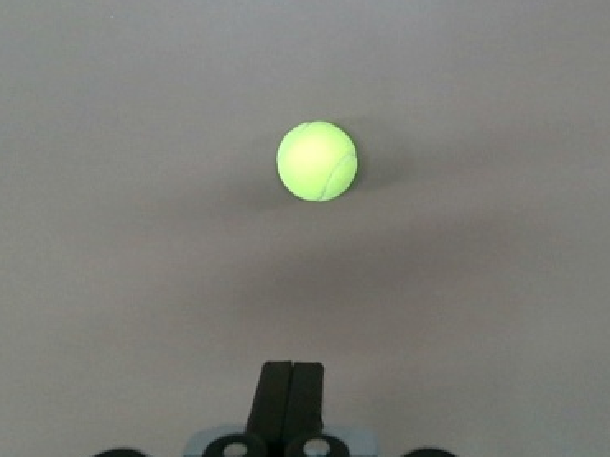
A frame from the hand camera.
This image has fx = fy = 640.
the tennis ball at pixel [316, 150] how wide
Reply in plain English.
The tennis ball at pixel [316, 150] measures 6.4 cm across.
Let me know the depth of the tennis ball at pixel [316, 150]. Reply in plain English.
From the lens, the tennis ball at pixel [316, 150] is about 50.9 cm away.
